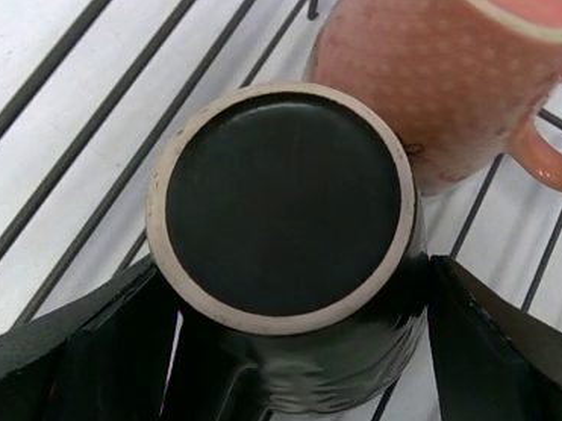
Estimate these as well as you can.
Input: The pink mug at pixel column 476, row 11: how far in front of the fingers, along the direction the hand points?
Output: 2.6 cm.
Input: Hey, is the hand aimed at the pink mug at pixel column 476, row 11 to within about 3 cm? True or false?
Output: False.
